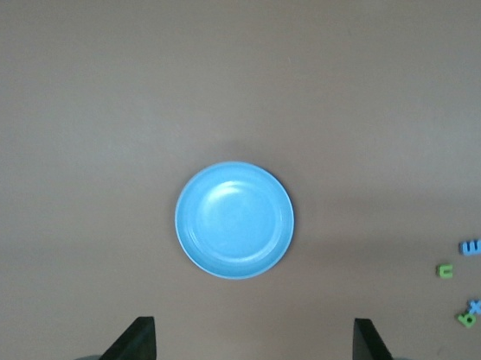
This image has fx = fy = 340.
Question: Required end-effector translation to the blue plate at [234, 211]?
(A) 6 cm to the left / 2 cm down / 42 cm forward
(B) 6 cm to the right / 2 cm up / 42 cm forward
(C) 6 cm to the left / 2 cm up / 42 cm forward
(D) 6 cm to the right / 2 cm down / 42 cm forward
Answer: C

